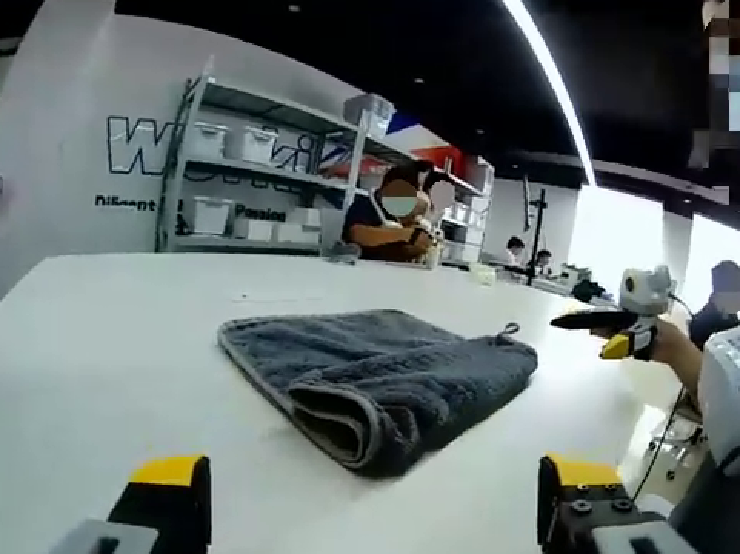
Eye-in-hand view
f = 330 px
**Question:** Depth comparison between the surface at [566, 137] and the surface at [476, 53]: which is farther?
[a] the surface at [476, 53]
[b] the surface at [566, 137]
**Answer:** [b] the surface at [566, 137]

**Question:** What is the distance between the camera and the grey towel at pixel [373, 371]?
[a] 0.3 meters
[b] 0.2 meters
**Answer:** [a] 0.3 meters

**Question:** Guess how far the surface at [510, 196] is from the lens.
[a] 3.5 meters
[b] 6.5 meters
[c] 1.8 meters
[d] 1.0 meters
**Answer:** [b] 6.5 meters

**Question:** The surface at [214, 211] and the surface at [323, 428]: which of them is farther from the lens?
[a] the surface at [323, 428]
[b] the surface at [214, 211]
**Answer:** [b] the surface at [214, 211]

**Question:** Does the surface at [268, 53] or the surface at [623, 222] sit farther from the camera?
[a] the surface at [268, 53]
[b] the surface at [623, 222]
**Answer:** [b] the surface at [623, 222]

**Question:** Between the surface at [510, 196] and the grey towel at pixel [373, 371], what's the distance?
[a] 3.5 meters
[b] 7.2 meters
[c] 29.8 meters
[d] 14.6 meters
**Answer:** [b] 7.2 meters

